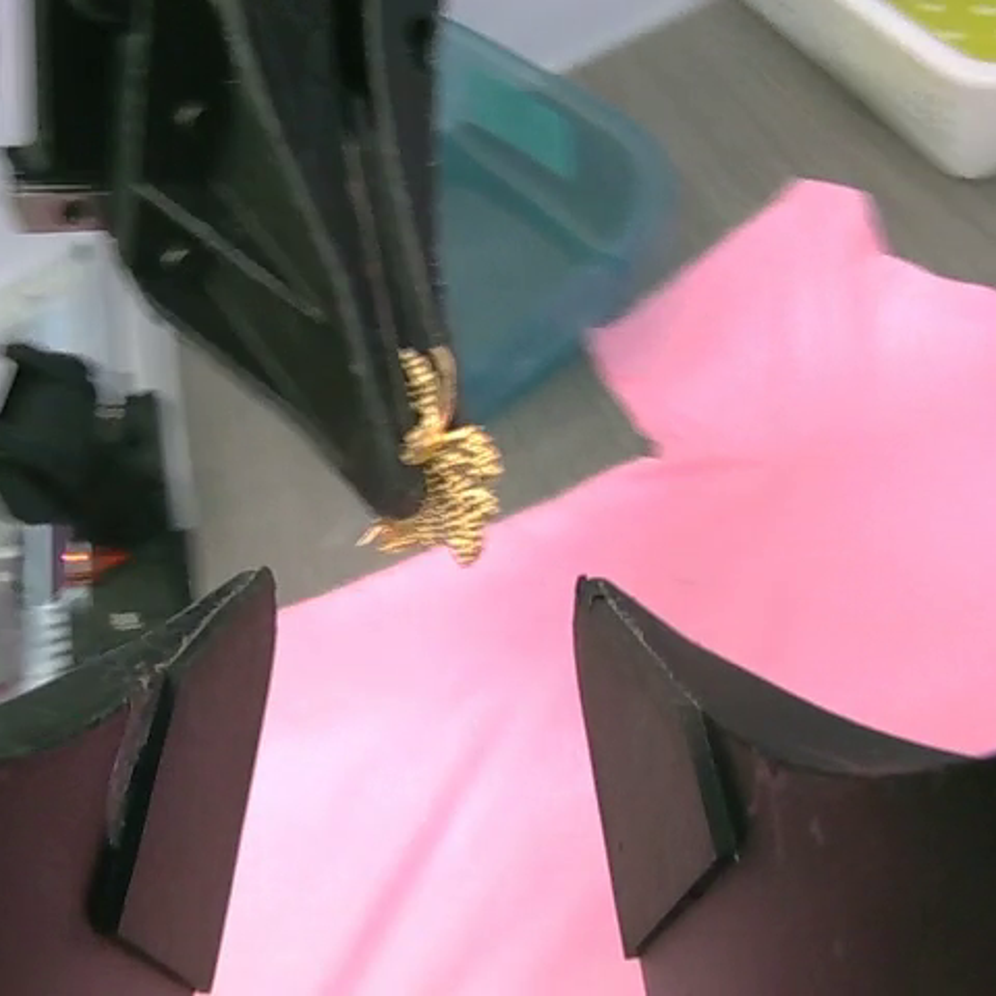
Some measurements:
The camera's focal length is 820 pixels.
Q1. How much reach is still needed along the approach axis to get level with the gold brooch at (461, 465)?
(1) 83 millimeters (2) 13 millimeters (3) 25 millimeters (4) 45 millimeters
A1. 2

